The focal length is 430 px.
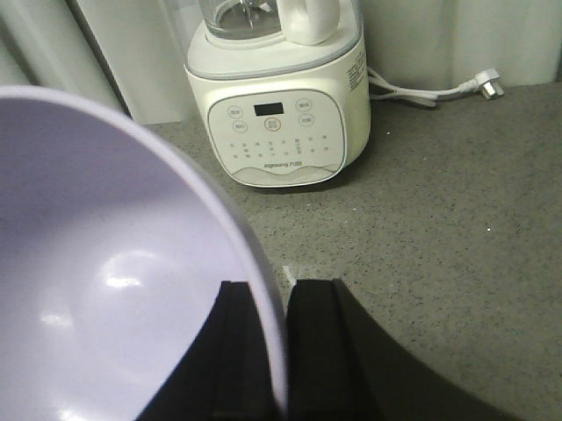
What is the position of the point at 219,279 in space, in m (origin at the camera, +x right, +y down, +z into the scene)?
(-0.021, 0.028, 0.145)

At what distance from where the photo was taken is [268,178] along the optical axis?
0.52m

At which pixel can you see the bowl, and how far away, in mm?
(105, 263), 160 mm

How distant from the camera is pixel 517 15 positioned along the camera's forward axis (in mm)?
549

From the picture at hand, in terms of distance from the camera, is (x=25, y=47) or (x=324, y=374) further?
(x=25, y=47)

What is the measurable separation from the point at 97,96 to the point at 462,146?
1.802ft

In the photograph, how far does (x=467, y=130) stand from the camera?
564mm

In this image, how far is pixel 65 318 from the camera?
6.31 inches

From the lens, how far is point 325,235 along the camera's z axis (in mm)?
489

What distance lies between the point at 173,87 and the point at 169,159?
2.040ft

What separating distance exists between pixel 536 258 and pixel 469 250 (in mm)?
59

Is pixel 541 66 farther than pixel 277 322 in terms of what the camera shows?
Yes

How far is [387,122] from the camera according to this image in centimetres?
60.7

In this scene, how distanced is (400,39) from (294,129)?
0.764ft

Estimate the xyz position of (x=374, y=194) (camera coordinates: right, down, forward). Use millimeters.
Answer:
(109, -3, 518)

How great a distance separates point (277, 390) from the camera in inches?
3.19

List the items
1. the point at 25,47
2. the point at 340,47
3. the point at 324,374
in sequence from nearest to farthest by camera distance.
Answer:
the point at 324,374 < the point at 340,47 < the point at 25,47

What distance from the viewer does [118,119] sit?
102 mm
